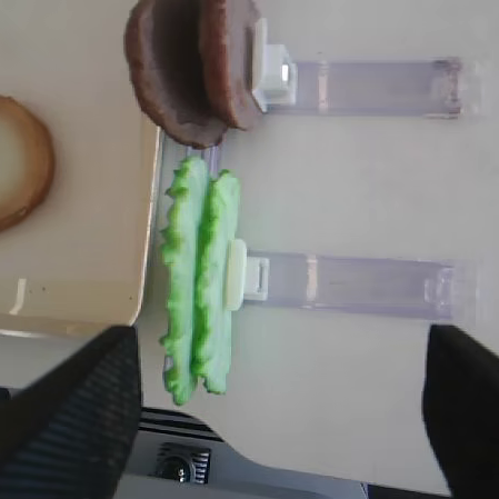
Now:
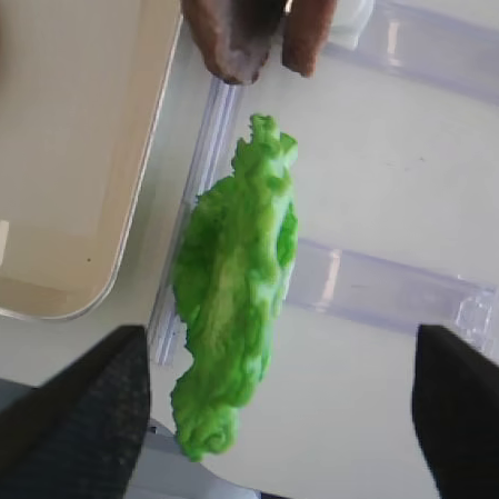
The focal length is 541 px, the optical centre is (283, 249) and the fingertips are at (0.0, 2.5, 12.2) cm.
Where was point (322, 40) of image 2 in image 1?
[230, 100]
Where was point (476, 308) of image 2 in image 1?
[439, 283]
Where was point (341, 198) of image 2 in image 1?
[307, 215]
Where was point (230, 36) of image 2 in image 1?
[176, 114]
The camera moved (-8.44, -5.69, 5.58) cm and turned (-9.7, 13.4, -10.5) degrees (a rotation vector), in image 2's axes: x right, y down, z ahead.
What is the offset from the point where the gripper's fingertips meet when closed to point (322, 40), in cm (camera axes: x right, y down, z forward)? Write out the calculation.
Match in image 1: (230, 100)
Lens distortion: small
Corrected for the turn = (230, 100) rotated by (9.7, -13.4, 10.5) degrees = (130, -35)
Parallax in x = 130 − 322 = -192 px
Pixels from centre = 130 − 283 = -153 px
Depth = (focal length × move right − pixels from centre × move ahead) ÷ parallax = (541 × (-8.44) − (-153) × 5.58) ÷ (-192) = (-4566.04 − (-853.74)) ÷ (-192) = -3712.3 ÷ (-192) = 19.3 cm
Right of the camera = (x − centre x) × depth ÷ focal length = (322 − 283) × 19.3 ÷ 541 = 1.4 cm
Down from the camera = (y − centre y) × depth ÷ focal length = (40 − 249) × 19.3 ÷ 541 = -7.5 cm
Offset = (right, down, depth) − fingertips = (1.4, -7.5, 19.3) − (0.0, 2.5, 12.2) = (1.4, -10.0, 7.1) cm
Between the fingers? no
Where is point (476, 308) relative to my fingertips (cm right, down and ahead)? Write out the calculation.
Match in image 1: (439, 283)
Lens distortion: small
Corrected for the turn = (439, 283) rotated by (9.7, -13.4, 10.5) degrees = (309, 207)
Parallax in x = 309 − 476 = -167 px
Pixels from centre = 309 − 283 = 26 px
Depth = (focal length × move right − pixels from centre × move ahead) ÷ parallax = (541 × (-8.44) − 26 × 5.58) ÷ (-167) = (-4566.04 − 145.08) ÷ (-167) = -4711.12 ÷ (-167) = 28.2 cm
Right of the camera = (x − centre x) × depth ÷ focal length = (476 − 283) × 28.2 ÷ 541 = 10.1 cm
Down from the camera = (y − centre y) × depth ÷ focal length = (308 − 249) × 28.2 ÷ 541 = 3.1 cm
Offset = (right, down, depth) − fingertips = (10.1, 3.1, 28.2) − (0.0, 2.5, 12.2) = (10.1, 0.6, 16.0) cm
Between the fingers? no
